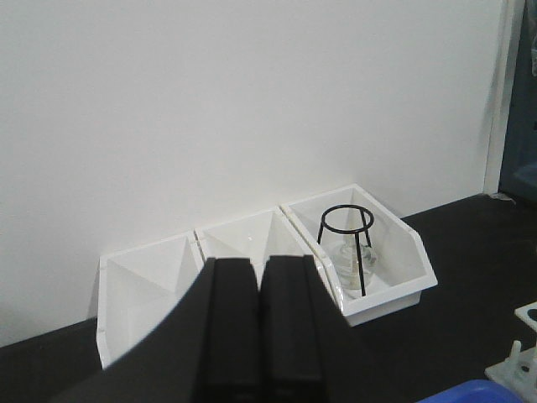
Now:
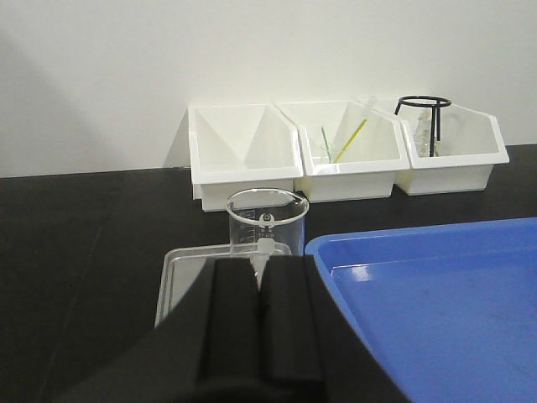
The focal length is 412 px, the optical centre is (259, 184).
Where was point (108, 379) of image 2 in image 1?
on the gripper
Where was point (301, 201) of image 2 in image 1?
out of view
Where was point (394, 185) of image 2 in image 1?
hidden
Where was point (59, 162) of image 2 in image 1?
out of view
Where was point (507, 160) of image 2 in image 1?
[435, 282]
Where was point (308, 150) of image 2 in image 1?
hidden
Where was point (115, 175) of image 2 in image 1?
[35, 347]
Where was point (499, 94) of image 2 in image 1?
[423, 164]
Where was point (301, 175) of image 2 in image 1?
hidden
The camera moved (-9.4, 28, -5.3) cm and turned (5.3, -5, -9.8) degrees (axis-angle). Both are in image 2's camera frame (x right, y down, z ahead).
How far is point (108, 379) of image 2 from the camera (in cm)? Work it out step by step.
Match in image 1: it moves with the camera, so can't triangulate
Depth by eye: about 6.5 cm
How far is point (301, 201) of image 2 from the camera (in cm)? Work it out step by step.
Match in image 1: out of view, so can't triangulate
Depth by eye: about 39.0 cm
